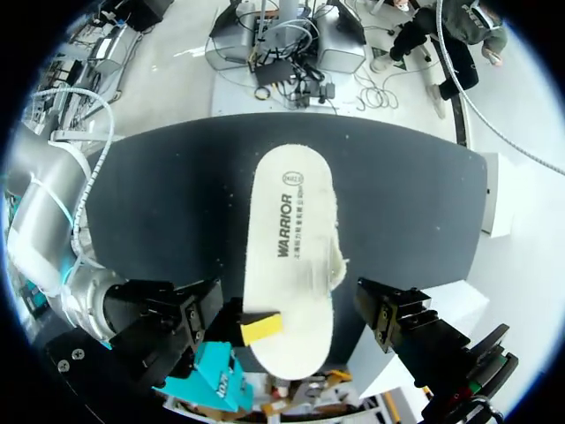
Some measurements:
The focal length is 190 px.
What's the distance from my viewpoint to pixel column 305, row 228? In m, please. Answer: around 0.15 metres
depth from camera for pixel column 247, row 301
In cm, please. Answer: around 15 centimetres
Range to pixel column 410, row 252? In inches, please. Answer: around 14 inches
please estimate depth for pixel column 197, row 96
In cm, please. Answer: around 85 centimetres
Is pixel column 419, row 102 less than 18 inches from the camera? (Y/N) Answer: N
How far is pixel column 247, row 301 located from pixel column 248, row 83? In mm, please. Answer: around 1029 millimetres
